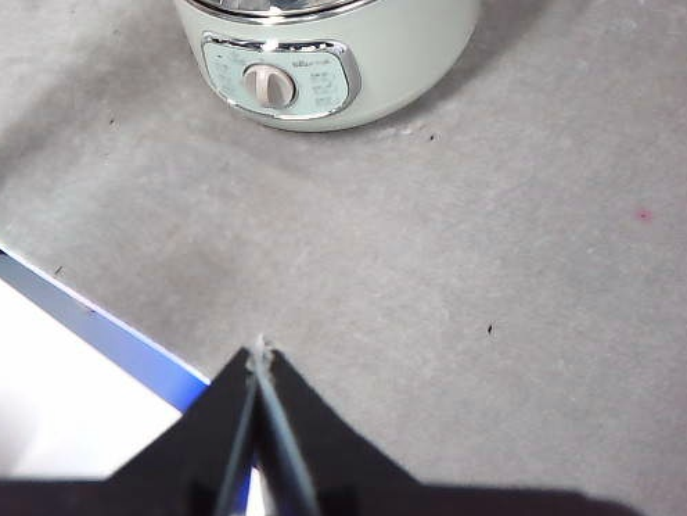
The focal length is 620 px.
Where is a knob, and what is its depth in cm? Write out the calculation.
Position in the image: (270, 83)
Edges: (250, 65), (288, 103)
Span in pixels = sqrt((288 - 250)^2 + (103 - 65)^2) = 54 px
True span: about 3.9 cm
Distance = focal length * true span / span in pixels = 620 * 3.9 / 54 = 44.8 cm
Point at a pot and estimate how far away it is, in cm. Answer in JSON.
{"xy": [326, 17], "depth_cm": 40.2}
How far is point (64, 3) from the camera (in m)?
0.692
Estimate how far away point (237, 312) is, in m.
0.466
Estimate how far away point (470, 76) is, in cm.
51.1
